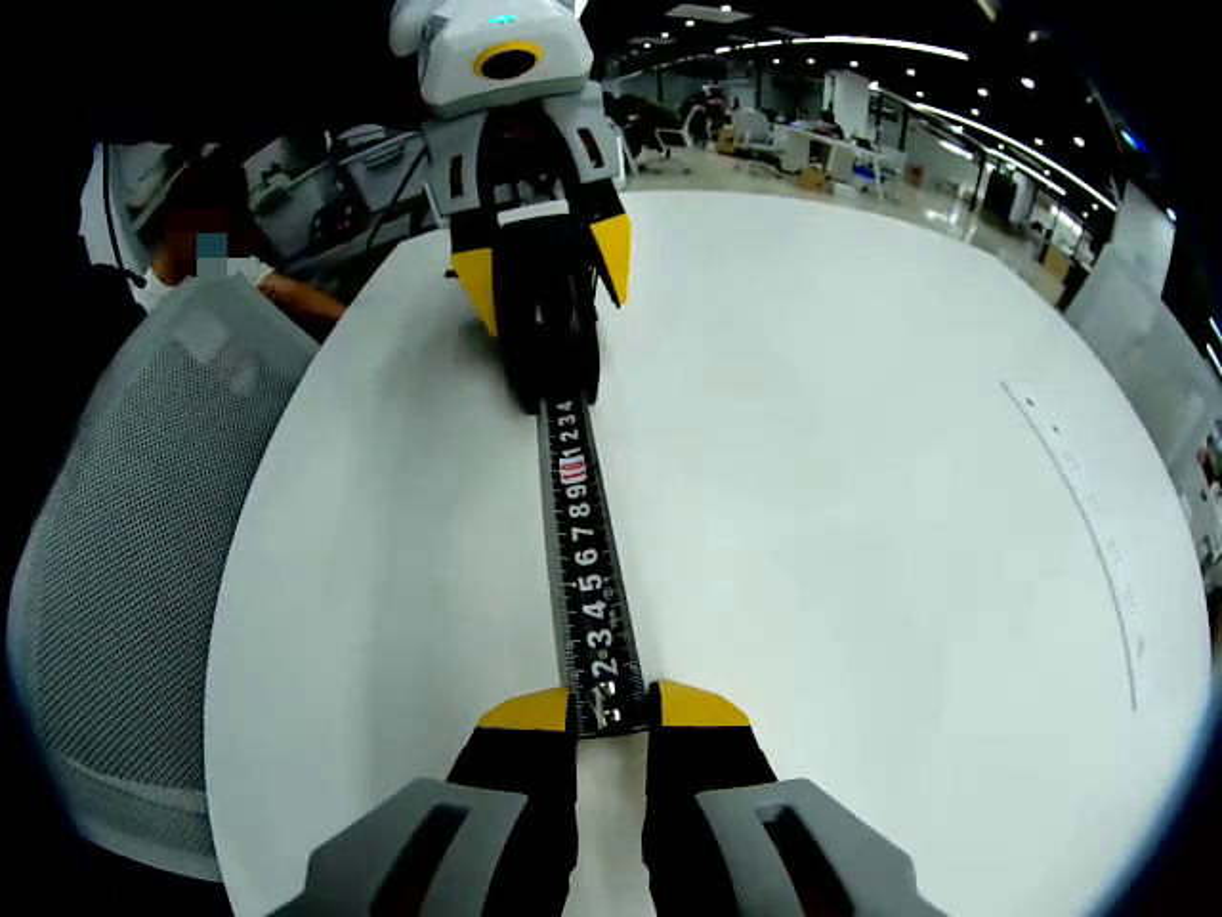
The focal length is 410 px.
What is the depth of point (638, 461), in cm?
18.0
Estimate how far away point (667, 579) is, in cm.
14.9
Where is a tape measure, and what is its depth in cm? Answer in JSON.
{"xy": [596, 644], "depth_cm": 12.4}
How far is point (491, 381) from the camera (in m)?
0.221
